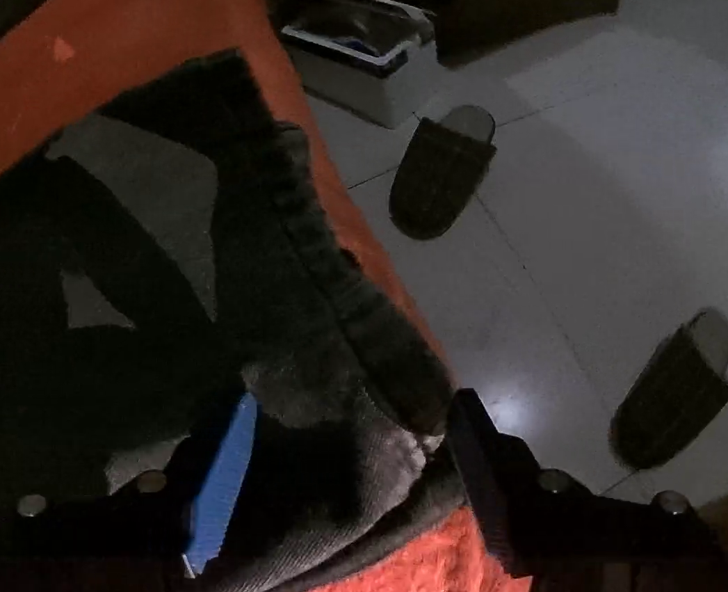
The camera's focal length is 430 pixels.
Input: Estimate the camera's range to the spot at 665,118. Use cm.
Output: 66.2 cm
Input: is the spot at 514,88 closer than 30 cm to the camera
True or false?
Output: false
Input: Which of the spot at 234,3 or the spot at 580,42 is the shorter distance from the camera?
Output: the spot at 234,3
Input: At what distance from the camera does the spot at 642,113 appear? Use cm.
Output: 67.6 cm
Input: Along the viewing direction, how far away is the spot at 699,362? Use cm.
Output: 51.5 cm
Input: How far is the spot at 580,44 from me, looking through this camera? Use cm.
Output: 76.0 cm
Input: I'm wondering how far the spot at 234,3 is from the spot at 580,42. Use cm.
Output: 80.2 cm
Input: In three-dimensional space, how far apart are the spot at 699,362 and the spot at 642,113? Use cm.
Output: 50.0 cm
